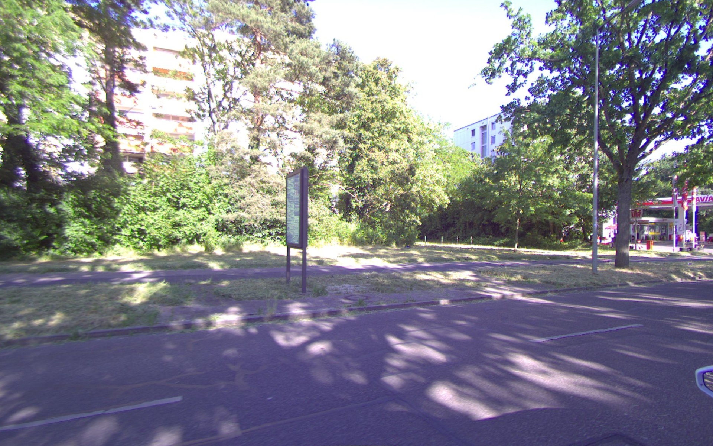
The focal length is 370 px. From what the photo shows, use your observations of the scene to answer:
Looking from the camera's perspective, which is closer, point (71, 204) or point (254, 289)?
point (254, 289)

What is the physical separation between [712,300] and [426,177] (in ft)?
85.1

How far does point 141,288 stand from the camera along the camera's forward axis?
8.31 meters

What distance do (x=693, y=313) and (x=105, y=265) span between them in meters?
15.7

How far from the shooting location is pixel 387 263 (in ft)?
50.2

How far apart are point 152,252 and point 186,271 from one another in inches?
280

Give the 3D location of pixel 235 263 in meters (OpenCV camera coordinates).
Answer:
(-4.67, 1.38, 13.88)

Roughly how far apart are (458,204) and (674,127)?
32.8m

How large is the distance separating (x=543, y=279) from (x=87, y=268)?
48.2 feet

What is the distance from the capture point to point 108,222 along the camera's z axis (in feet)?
53.8

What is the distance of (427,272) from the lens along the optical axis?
12257 mm

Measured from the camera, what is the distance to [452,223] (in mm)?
51968

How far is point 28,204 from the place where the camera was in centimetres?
1467

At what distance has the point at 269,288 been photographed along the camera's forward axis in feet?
29.7

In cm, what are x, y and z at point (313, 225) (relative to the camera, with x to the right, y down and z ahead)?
(-262, 1, 2092)

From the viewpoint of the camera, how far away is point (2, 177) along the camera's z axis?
1930 cm

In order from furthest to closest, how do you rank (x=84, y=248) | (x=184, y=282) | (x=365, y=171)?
1. (x=365, y=171)
2. (x=84, y=248)
3. (x=184, y=282)

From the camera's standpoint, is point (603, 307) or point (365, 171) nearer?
point (603, 307)

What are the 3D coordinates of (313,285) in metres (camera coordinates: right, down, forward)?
(-1.15, 1.44, 9.19)

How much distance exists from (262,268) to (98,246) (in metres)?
8.86

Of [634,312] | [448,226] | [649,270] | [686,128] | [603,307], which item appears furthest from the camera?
[448,226]

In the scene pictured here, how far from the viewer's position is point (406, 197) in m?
29.7

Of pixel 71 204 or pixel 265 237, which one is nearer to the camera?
pixel 71 204
